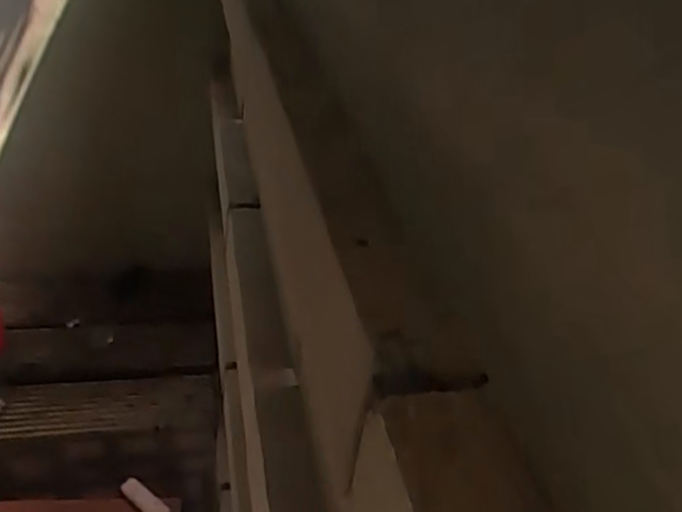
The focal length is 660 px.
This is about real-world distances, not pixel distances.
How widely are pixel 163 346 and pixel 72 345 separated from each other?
178mm

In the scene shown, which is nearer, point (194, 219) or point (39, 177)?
point (194, 219)

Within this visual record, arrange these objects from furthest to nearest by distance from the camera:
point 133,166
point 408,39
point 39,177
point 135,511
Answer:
point 39,177 → point 133,166 → point 135,511 → point 408,39

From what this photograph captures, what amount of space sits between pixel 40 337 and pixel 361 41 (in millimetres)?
1045

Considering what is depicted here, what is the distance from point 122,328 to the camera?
135.1 cm

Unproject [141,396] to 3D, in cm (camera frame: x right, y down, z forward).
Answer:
(-37.2, 26.2, 121.9)

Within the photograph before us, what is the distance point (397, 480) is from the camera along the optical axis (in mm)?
182

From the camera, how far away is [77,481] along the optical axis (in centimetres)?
115.8

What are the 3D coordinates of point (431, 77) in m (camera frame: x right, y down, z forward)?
(0.078, -0.153, 0.565)

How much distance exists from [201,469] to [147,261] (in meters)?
0.501

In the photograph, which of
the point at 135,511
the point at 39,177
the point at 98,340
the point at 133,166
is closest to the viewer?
the point at 135,511

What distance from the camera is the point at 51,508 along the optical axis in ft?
3.739

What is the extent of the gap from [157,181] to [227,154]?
1.317ft

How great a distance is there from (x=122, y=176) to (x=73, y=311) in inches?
12.95

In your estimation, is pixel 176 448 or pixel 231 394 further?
pixel 176 448

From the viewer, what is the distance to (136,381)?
49.83 inches

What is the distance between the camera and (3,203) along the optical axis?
1.629 meters

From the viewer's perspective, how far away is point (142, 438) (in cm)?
117.6

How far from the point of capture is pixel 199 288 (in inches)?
56.38

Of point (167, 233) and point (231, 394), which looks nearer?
point (231, 394)

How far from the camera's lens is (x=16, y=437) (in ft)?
3.801

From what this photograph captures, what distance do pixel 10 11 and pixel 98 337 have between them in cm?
61.8

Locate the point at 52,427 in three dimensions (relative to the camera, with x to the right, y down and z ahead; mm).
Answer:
(-518, 308, 1171)
